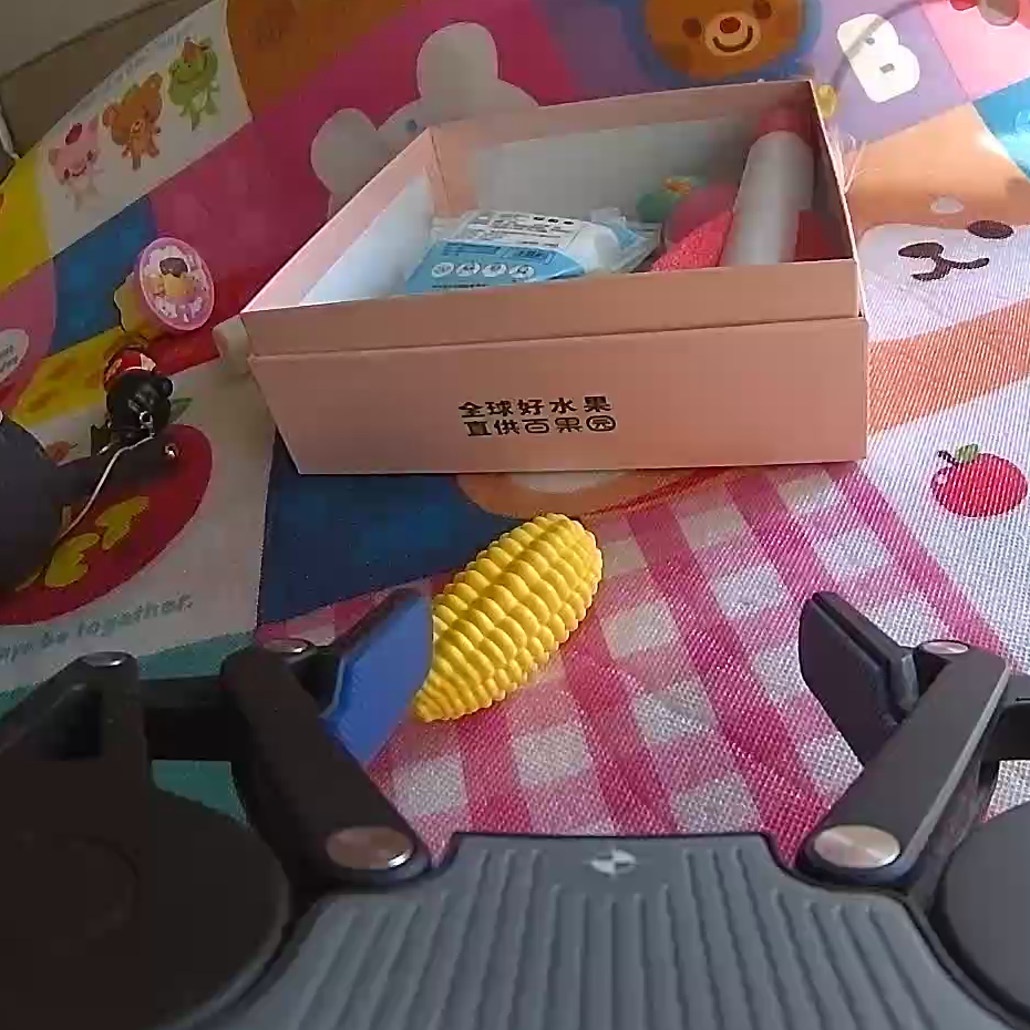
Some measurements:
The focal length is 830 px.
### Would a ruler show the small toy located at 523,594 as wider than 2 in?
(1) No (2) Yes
(1) No

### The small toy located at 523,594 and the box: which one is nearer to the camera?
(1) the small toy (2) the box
(1) the small toy

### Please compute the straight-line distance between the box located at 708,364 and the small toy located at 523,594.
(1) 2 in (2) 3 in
(2) 3 in

